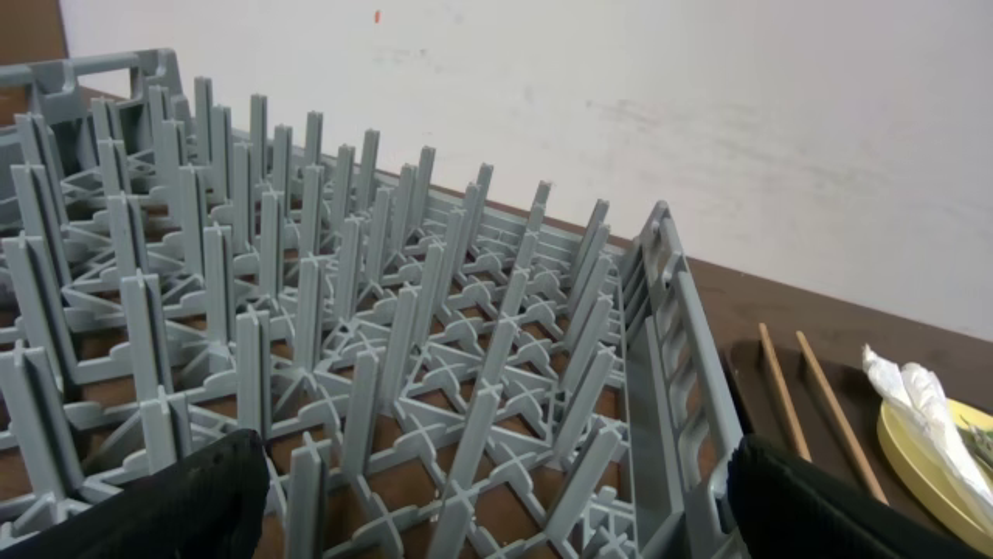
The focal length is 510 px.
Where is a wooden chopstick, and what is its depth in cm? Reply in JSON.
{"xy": [857, 455], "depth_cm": 36.6}
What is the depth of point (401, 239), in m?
0.429
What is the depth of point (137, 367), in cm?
23.7
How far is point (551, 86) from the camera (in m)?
0.547
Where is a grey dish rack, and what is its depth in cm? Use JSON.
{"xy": [104, 184], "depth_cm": 38.5}
